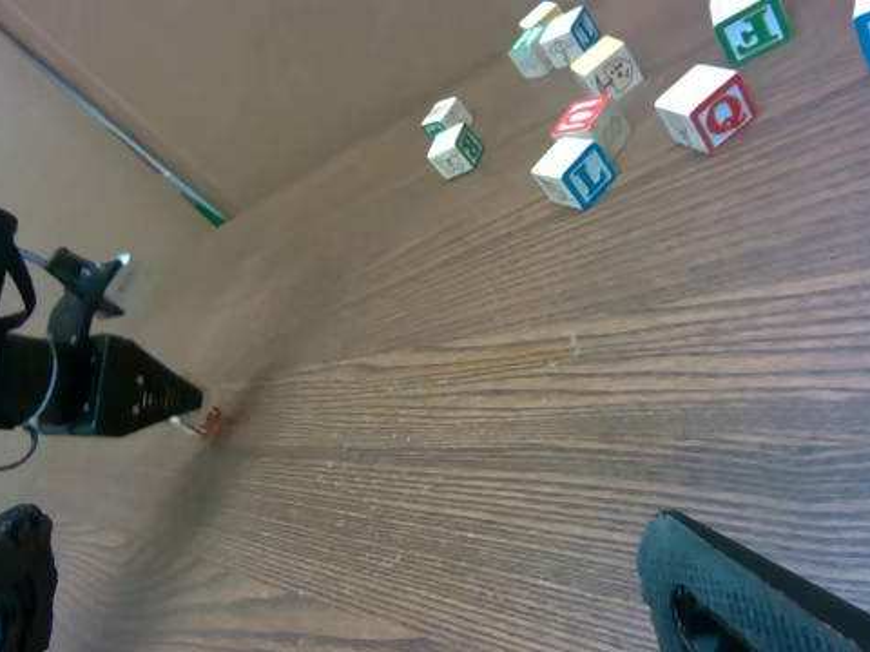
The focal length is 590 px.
**Suppose a gust pushed the blue-marked cube at <573, 172> leftward in the camera's view. Would that bring it nearer to the acorn-marked cube at <705, 109> side to side?
[a] no [b] yes**
[a]

**If the arm must grab whichever item is horizontally nearer the left edge of the image, which does it take, the acorn-marked cube at <705, 109> or the blue-marked cube at <573, 172>?
[a] the acorn-marked cube [b] the blue-marked cube**
[b]

**Which sideways error, left or right from the camera's view, does the gripper have when the red-marked cube at <593, 120> is the reference?
[a] right [b] left**
[b]

